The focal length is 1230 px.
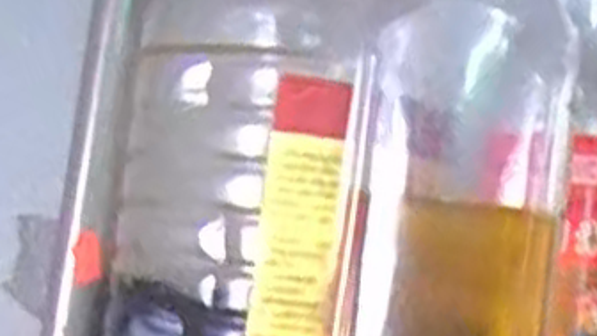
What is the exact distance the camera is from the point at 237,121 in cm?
45.8

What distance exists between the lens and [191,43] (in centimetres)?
47.4

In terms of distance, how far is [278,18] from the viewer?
462 millimetres

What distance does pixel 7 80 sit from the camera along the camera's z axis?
0.650 meters

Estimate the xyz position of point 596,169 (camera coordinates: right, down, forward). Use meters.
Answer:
(0.113, 0.001, 0.466)

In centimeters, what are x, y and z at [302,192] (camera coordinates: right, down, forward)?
(0.2, 0.9, 43.9)

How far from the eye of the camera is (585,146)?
46.2 centimetres

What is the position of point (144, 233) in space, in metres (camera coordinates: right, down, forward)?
(-0.059, 0.025, 0.478)

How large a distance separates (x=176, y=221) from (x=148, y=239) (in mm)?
14

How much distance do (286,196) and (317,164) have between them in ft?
0.057

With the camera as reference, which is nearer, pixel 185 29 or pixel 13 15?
pixel 185 29

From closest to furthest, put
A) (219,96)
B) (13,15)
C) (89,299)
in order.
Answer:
1. (219,96)
2. (89,299)
3. (13,15)

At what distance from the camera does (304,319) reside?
44.3 cm

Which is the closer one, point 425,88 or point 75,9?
point 425,88

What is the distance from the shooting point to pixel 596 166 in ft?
1.526

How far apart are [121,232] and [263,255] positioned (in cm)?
7.0

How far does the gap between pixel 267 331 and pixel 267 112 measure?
0.261 ft

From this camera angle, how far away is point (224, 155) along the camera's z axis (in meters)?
0.463

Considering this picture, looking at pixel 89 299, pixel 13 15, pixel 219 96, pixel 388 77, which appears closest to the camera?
pixel 388 77

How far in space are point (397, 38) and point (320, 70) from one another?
5.3cm

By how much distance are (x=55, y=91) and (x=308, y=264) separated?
304 millimetres

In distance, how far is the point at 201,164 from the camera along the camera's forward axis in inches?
18.33

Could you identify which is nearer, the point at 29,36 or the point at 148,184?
the point at 148,184
